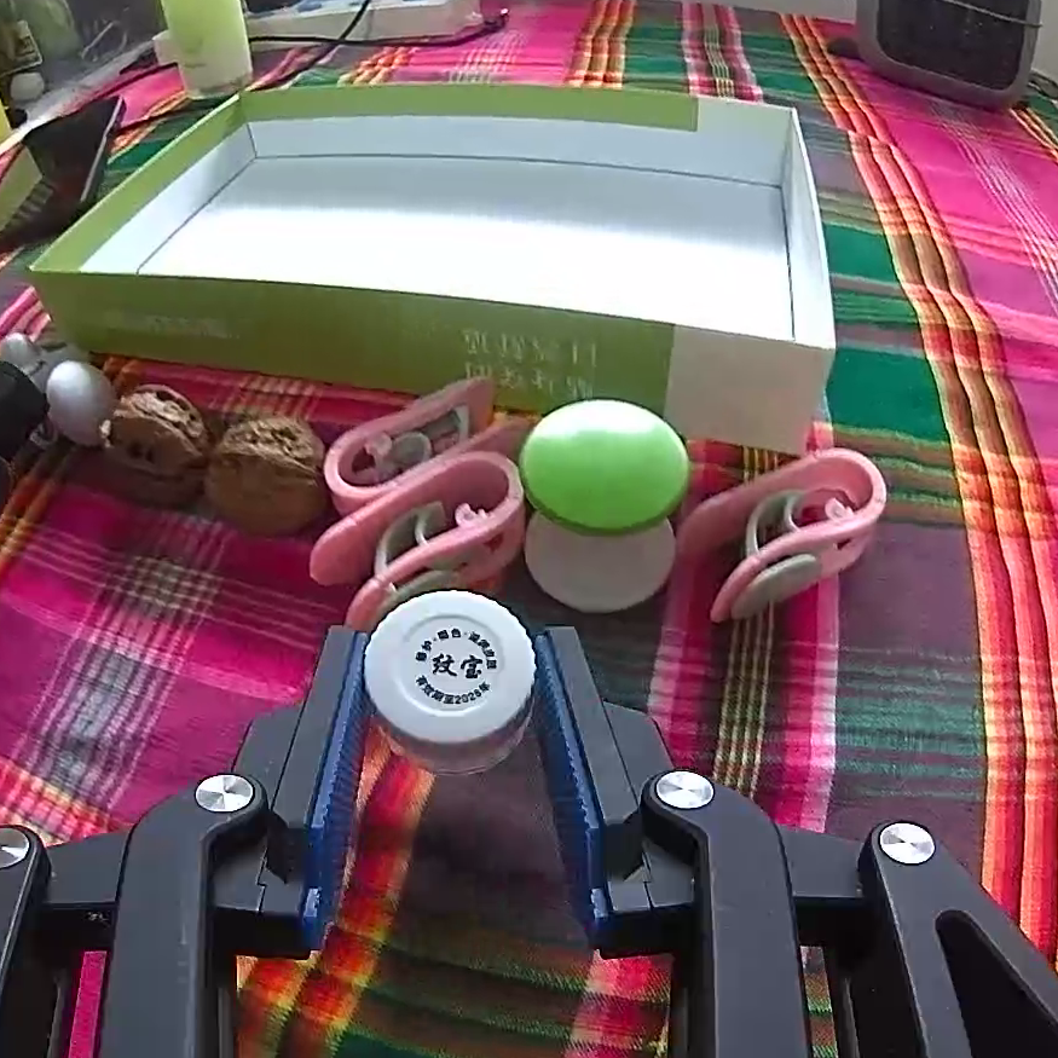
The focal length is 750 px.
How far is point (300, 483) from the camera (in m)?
0.164
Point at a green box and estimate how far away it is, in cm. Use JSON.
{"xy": [566, 244], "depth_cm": 24.3}
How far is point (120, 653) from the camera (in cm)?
15.9
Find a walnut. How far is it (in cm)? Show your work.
Pixel: (264, 474)
Edge pixels: (266, 416), (266, 535)
Span in pixels = 535 − 416 = 119 px
Actual span ≈ 2.7 cm
Distance = focal length × actual span / span in pixels = 750 × 2.7 / 119 = 17.0 cm
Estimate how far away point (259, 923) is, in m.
0.064
